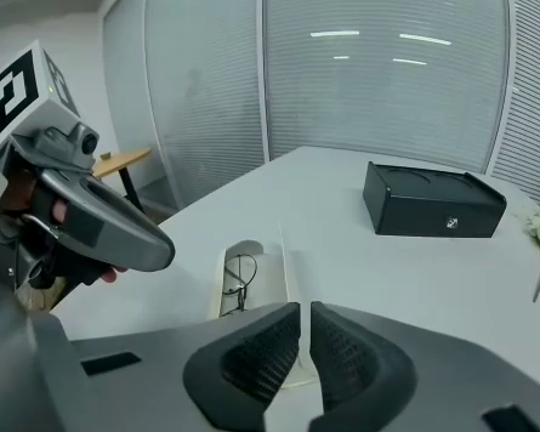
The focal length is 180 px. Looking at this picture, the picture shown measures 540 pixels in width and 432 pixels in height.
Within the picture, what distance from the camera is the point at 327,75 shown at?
0.69 metres

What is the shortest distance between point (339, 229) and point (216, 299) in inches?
8.27

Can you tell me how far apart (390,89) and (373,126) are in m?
0.18

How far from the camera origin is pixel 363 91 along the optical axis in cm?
64.8

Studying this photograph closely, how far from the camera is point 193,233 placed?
1.076ft

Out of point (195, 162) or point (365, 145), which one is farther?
point (195, 162)

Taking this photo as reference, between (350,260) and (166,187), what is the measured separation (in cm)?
191.7

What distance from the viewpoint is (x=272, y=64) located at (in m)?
0.79

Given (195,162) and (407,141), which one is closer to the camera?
(407,141)

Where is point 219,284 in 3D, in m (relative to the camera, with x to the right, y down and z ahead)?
(-0.059, 0.077, 0.203)

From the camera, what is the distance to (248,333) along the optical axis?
72 mm

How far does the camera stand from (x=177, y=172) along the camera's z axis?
5.098 ft

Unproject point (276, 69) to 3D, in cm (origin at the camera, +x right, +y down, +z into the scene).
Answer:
(0.5, -73.8, 79.1)

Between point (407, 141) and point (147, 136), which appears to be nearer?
point (407, 141)

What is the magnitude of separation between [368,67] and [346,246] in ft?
2.68

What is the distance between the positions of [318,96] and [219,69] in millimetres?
638

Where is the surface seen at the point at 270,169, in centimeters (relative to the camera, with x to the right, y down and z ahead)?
(-0.2, -15.2, 59.4)

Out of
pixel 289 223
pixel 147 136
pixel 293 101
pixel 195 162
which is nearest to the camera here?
pixel 289 223

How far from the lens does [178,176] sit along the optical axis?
61.64 inches

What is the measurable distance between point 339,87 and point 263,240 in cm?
80.2

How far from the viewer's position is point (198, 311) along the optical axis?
0.642ft

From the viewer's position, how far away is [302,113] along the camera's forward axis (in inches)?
32.95

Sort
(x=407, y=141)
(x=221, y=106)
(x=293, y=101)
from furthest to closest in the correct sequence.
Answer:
(x=221, y=106) → (x=293, y=101) → (x=407, y=141)
